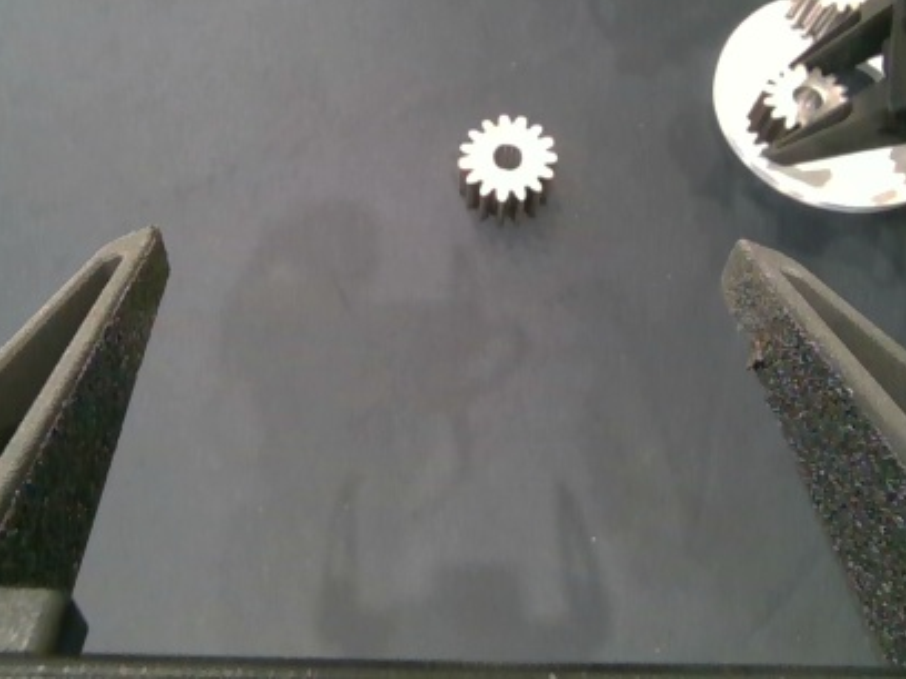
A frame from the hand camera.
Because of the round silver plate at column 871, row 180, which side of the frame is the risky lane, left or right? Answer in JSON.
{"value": "right"}
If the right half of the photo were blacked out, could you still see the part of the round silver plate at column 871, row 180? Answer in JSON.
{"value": "no"}
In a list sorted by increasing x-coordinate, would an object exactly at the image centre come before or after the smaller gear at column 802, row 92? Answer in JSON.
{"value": "before"}
